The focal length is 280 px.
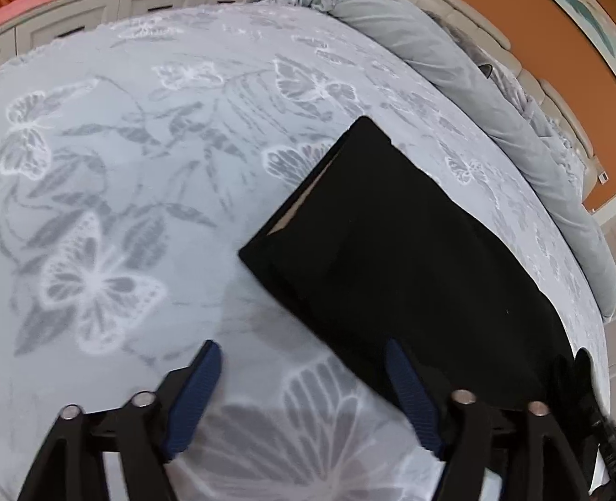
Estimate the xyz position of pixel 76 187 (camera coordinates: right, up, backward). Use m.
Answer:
(-0.138, 0.041, -0.124)

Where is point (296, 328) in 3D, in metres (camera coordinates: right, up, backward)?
(-0.006, -0.042, -0.146)

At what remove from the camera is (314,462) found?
11.1 cm

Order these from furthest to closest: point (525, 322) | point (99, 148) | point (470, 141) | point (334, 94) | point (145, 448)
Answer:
point (470, 141), point (334, 94), point (525, 322), point (99, 148), point (145, 448)

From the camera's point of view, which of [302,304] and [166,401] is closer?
[166,401]

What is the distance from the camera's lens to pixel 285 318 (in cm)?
14.6

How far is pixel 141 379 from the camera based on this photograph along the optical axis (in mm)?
100

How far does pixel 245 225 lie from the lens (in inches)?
6.44

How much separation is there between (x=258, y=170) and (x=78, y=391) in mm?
173

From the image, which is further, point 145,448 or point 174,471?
point 174,471

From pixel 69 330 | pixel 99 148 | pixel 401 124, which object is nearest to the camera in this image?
pixel 69 330

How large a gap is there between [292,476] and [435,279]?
15.9 cm

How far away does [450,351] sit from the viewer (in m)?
0.172

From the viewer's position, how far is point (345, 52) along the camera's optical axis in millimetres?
459

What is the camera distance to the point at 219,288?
0.138 m

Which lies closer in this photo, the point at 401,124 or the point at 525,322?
the point at 525,322

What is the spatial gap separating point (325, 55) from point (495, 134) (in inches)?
25.10

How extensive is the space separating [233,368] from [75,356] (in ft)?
0.259

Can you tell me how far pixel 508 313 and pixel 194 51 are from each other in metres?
0.443

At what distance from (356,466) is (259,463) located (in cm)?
5.4

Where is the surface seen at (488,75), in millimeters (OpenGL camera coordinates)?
(817, 808, -898)

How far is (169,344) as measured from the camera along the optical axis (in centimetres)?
11.4

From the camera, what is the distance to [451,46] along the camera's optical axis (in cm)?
68.8
